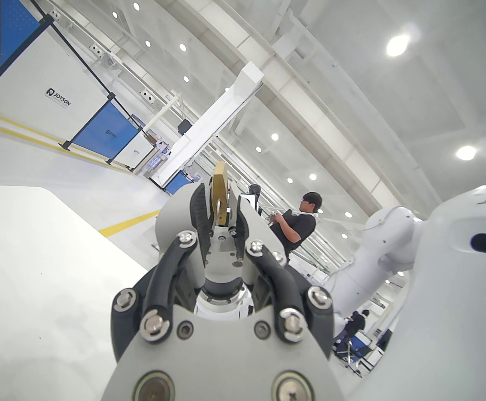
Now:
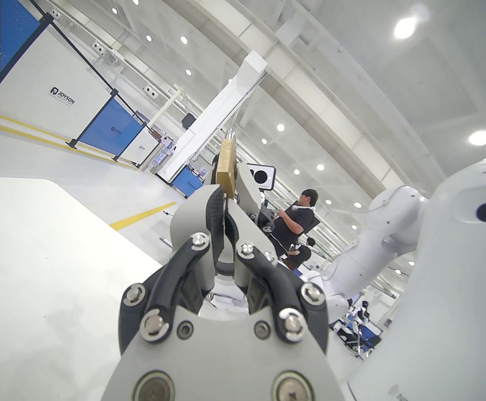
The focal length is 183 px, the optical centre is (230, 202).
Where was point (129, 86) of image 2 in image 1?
[126, 89]
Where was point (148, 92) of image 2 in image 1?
[145, 96]
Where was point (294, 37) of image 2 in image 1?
[290, 51]
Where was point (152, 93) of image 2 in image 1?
[149, 98]
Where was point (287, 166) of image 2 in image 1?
[280, 175]
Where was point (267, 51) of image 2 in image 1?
[264, 63]
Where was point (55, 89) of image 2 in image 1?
[51, 90]
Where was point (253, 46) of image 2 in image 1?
[250, 58]
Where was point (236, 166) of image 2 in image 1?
moved
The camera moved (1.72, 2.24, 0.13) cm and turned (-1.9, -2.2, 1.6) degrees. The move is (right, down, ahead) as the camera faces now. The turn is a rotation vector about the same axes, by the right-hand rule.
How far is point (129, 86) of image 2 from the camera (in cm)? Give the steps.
Match in image 1: (126, 89)
Lens distortion: too large to triangulate
Estimated depth ≈ 665.1 cm
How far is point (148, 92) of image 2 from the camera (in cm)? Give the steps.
Match in image 1: (145, 96)
Lens distortion: small
Without the rotation = (145, 96) rotated by (1.9, 2.2, -1.6) degrees = (149, 92)
Parallax in x = 149 - 148 = 1 px, too small to triangulate
Estimated depth ≈ 682.6 cm
